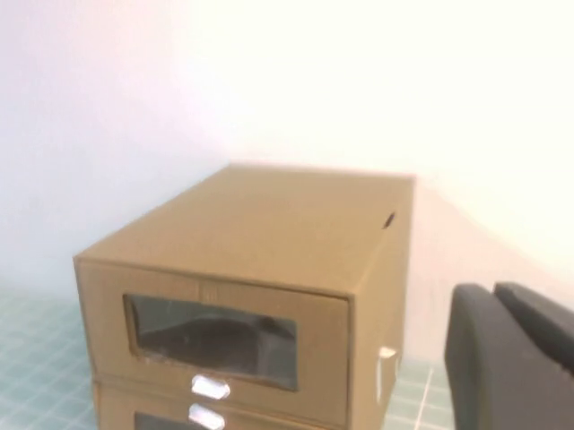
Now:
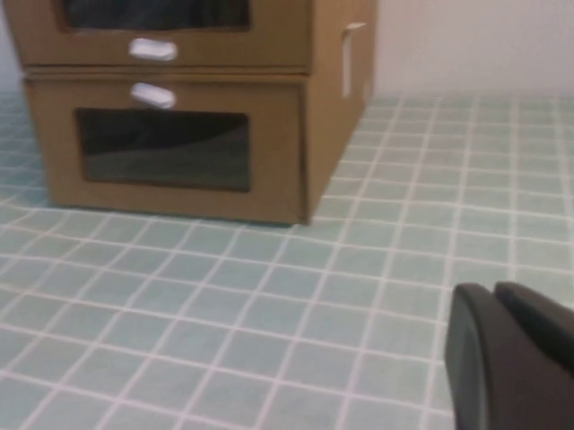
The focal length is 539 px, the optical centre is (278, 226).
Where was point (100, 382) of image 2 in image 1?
out of view
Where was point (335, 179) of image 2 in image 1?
out of view
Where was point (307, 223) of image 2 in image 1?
out of view
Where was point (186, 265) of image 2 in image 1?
out of view
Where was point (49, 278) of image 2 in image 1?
out of view
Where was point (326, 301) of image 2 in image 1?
out of view
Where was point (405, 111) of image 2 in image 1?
[433, 388]
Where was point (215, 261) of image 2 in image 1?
out of view
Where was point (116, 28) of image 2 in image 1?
[181, 361]
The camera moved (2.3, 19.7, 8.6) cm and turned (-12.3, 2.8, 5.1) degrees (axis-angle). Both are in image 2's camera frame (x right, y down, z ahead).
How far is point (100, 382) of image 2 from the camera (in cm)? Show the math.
Match in image 1: out of view, so can't triangulate
Depth by eye ≈ 37.1 cm
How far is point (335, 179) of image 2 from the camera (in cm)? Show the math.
Match in image 1: out of view, so can't triangulate
Depth by eye ≈ 59.0 cm
